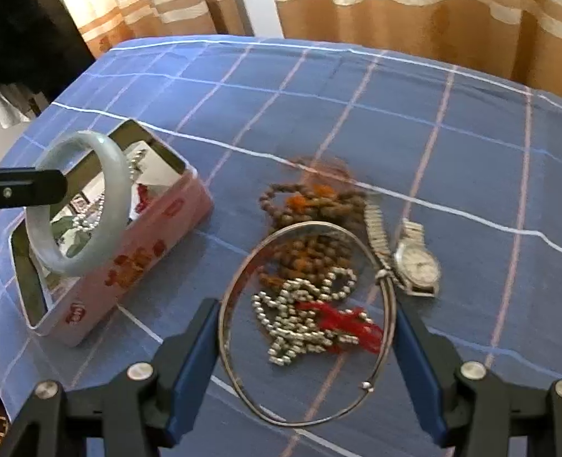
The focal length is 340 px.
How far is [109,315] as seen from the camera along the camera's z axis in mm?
260

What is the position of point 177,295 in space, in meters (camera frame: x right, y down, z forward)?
(-0.082, 0.052, 0.255)

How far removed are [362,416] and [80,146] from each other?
218 mm

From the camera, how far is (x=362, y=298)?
0.721 ft

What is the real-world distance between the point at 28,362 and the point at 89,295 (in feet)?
0.418

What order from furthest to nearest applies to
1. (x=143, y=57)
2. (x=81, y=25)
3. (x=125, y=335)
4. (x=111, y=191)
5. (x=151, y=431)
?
(x=81, y=25)
(x=143, y=57)
(x=125, y=335)
(x=111, y=191)
(x=151, y=431)

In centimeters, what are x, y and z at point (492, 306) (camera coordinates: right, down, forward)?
(13.8, 5.3, 18.8)

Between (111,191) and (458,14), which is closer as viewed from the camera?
(111,191)

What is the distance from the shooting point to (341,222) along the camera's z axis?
234 mm

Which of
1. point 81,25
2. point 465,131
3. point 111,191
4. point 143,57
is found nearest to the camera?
point 111,191

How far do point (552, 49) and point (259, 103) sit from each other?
57.4 centimetres

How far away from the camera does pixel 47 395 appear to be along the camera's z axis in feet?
0.201

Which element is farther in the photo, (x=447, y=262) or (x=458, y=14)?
(x=458, y=14)

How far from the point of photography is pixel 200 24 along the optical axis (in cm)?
77.5

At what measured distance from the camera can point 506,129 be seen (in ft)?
0.843

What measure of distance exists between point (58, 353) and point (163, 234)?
15.7cm

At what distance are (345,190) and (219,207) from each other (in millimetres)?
108

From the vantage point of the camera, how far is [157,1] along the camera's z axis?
29.10 inches

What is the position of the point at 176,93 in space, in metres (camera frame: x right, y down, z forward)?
(-0.143, -0.180, 0.416)

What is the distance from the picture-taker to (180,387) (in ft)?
0.246

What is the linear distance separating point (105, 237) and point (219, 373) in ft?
0.416

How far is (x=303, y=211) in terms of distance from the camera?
244mm

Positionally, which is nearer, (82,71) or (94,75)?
(94,75)
